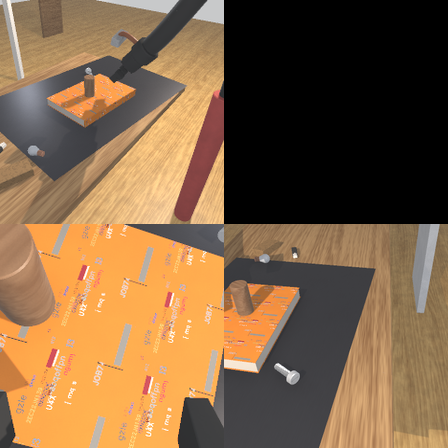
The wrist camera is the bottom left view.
[request] how far is the book at column 56, row 370 from the cylinder at column 5, row 266 in real life
(Unit: mm) Return JSON.
[reply] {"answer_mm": 75}
[request] Which has the larger distance to the camera, the book at column 56, row 370 or the cylinder at column 5, row 266? Return JSON.
[reply] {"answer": "book"}
[request] Distance of pixel column 190, row 229 from camera < 480 mm? Return JSON.
[reply] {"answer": true}
